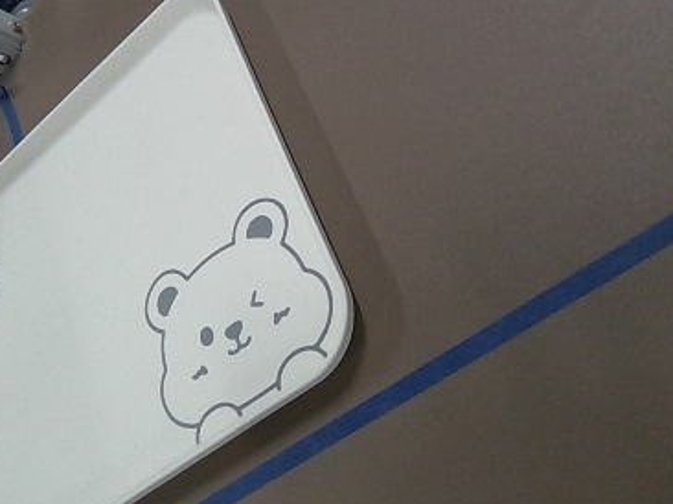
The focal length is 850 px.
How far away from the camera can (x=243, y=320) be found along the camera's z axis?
0.43m

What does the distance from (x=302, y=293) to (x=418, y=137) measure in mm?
92

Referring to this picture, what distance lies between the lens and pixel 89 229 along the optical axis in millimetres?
518

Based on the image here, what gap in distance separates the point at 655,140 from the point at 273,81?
0.21 metres

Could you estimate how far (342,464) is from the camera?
1.240 feet

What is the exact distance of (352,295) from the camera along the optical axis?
0.40m

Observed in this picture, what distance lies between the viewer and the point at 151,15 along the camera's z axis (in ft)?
1.70

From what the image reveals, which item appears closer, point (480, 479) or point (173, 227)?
point (480, 479)

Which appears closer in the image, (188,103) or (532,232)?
(532,232)

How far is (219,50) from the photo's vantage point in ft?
1.61

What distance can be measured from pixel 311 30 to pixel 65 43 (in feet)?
0.72

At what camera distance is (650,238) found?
330 mm

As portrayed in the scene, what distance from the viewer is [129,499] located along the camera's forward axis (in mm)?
427

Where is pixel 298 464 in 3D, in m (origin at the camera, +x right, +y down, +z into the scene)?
(-0.018, 0.098, 0.391)

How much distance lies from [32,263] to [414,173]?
0.28 meters

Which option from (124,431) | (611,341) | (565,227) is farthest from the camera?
(124,431)

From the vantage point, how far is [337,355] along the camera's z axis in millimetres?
383

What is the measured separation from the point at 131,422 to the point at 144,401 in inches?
0.56

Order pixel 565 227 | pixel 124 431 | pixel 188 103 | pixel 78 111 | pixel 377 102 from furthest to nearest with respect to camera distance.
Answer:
pixel 78 111, pixel 188 103, pixel 124 431, pixel 377 102, pixel 565 227

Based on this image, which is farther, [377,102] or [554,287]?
[377,102]

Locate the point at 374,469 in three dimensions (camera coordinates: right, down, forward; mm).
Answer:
(16, 95, 369)

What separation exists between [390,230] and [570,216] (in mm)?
83

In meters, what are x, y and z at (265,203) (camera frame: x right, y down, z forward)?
(-0.037, -0.025, 0.441)
